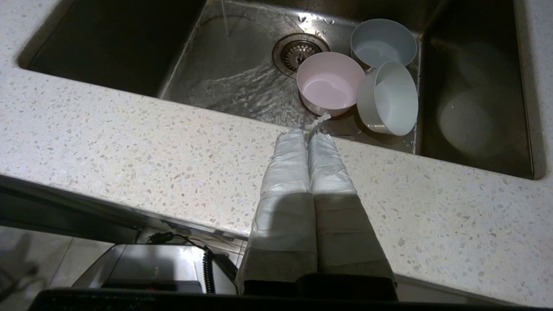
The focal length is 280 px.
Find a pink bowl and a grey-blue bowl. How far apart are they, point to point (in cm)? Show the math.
Pink bowl: at (329, 82), depth: about 50.9 cm
Grey-blue bowl: at (382, 42), depth: about 53.0 cm
Gap across the image: about 13.5 cm
Depth gap = 53.0 - 50.9 = 2.1 cm
Total distance = sqrt(gap across the image^2 + depth gap^2) = sqrt(13.5^2 + 2.1^2) = 13.7 cm
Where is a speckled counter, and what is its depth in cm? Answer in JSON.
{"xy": [129, 142], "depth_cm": 23.6}
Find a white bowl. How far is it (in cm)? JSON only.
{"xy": [391, 99], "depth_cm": 45.2}
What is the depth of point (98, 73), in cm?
36.9
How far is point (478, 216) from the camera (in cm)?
20.8
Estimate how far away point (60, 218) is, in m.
0.648
